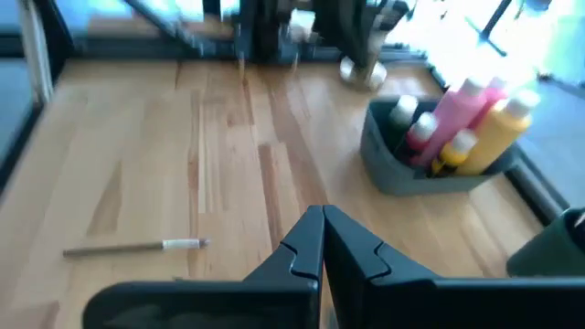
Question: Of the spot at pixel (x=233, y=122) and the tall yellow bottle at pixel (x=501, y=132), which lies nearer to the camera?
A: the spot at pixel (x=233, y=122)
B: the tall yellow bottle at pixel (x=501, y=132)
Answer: B: the tall yellow bottle at pixel (x=501, y=132)

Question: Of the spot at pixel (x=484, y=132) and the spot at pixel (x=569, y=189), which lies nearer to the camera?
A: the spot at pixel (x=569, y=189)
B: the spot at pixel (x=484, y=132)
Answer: B: the spot at pixel (x=484, y=132)

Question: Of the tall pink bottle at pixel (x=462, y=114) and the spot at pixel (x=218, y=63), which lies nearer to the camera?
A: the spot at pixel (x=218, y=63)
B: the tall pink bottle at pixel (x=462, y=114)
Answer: B: the tall pink bottle at pixel (x=462, y=114)

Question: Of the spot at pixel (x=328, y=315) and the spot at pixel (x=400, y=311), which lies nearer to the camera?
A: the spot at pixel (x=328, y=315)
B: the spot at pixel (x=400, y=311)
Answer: B: the spot at pixel (x=400, y=311)

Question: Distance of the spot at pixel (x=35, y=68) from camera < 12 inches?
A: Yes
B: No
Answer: B: No

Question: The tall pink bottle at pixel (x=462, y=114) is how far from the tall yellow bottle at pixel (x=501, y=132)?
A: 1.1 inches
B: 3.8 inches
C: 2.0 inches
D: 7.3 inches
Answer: C: 2.0 inches

